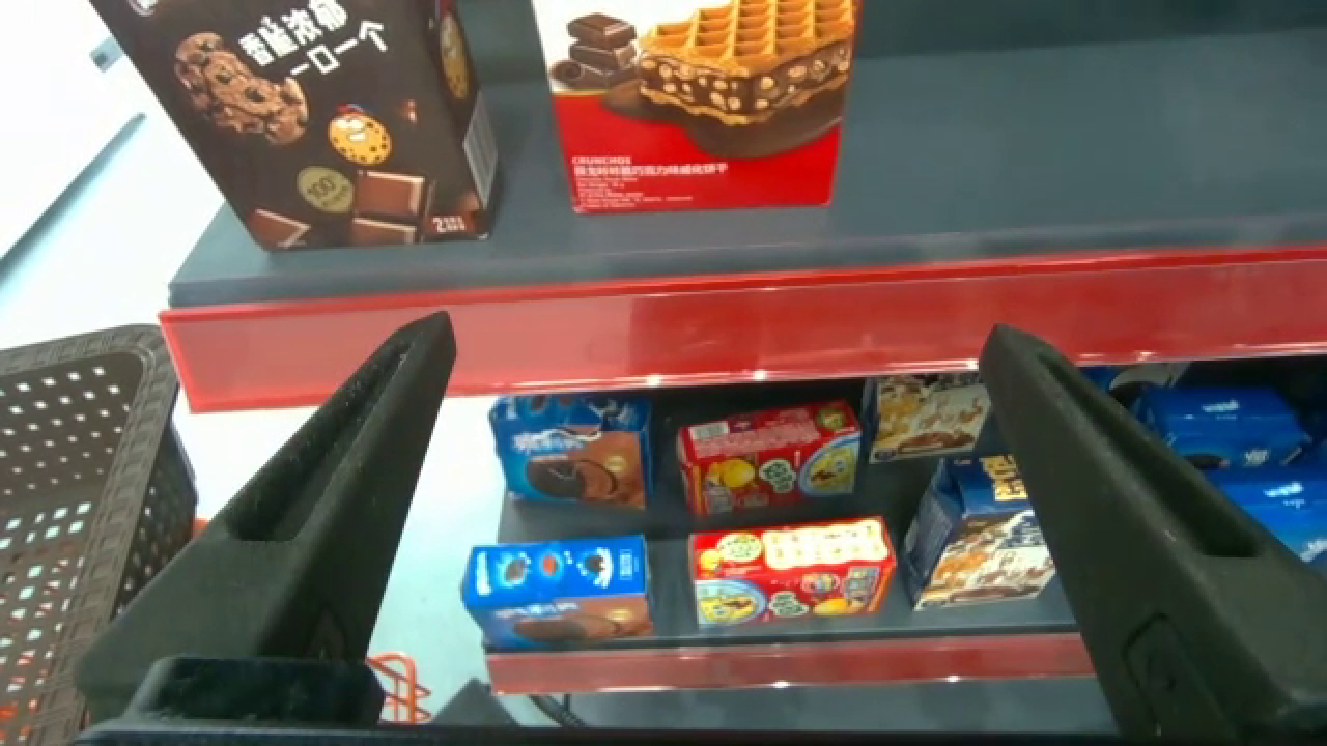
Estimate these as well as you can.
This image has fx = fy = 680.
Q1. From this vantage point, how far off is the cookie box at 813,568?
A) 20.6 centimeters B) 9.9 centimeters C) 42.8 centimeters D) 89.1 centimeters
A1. C

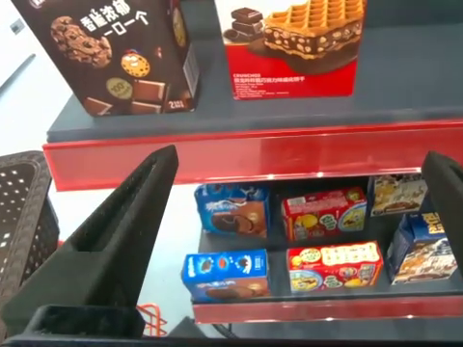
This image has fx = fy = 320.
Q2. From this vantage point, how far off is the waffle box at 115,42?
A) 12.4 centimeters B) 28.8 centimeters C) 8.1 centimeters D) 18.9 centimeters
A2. D

